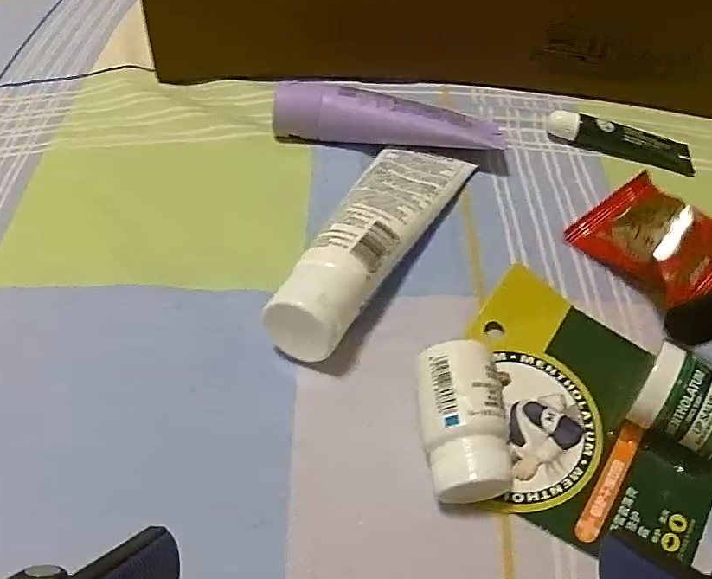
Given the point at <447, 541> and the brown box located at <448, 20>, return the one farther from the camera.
That would be the brown box located at <448, 20>.

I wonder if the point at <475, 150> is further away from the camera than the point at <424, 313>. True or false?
True

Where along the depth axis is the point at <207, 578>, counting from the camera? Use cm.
I'd say 18.1 centimeters.

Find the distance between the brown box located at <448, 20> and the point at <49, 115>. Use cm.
I get 22.7 centimeters.

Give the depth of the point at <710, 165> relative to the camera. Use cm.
About 31.7 centimeters.

